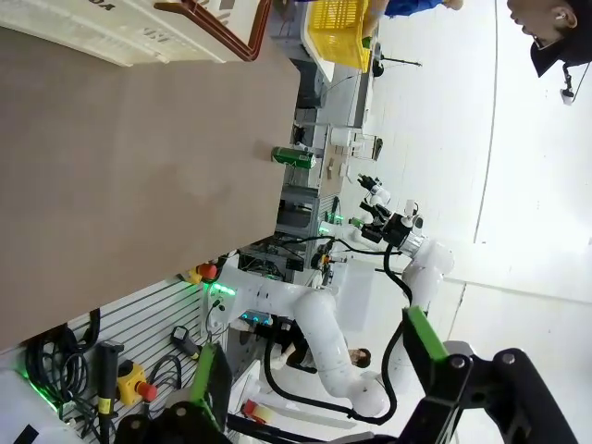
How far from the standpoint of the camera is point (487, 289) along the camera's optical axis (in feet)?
12.853

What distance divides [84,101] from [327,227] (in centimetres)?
270.4

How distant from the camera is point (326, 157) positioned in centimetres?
263.8

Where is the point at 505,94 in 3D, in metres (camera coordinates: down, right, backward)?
(-1.765, 2.790, -3.603)

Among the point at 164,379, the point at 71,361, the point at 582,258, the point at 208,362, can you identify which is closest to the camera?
the point at 208,362

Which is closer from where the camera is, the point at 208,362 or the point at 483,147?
the point at 208,362

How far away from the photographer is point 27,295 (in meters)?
0.308

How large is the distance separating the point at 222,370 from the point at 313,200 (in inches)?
104.70

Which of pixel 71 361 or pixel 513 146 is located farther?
pixel 513 146

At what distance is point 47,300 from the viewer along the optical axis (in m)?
0.341

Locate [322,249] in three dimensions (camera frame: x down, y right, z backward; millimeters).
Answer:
(199, 241, -3040)

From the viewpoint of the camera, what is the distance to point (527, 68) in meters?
3.409

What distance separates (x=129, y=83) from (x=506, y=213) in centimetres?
451.7

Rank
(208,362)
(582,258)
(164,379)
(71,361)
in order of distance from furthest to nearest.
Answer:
(582,258), (164,379), (71,361), (208,362)

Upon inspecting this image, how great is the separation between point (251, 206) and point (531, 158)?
167.42 inches

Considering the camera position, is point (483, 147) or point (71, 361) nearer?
point (71, 361)

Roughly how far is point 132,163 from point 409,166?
4163mm

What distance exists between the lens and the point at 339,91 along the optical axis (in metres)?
3.703

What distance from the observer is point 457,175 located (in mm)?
3993

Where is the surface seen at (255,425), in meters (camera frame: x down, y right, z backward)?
(0.486, -0.099, -0.722)

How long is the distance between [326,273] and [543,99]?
374.9 centimetres

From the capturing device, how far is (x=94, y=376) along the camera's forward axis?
22.38 inches

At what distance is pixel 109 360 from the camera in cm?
57.8
